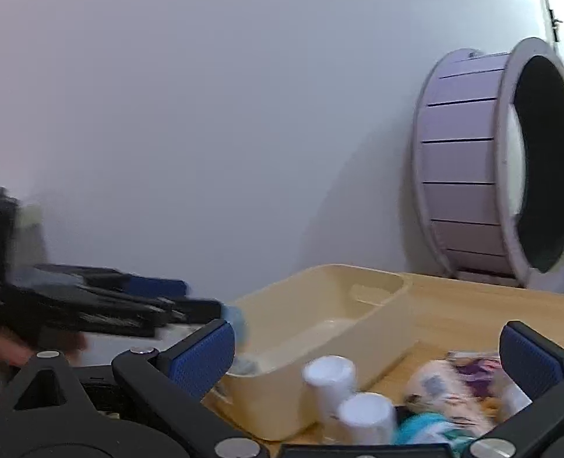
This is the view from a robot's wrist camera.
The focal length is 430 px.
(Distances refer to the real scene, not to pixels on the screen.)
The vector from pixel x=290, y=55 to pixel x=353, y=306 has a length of 80.3 centimetres.
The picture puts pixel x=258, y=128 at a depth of 103.5 centimetres.
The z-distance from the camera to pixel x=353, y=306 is 46.2 centimetres.
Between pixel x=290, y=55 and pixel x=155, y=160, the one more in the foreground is pixel x=155, y=160.
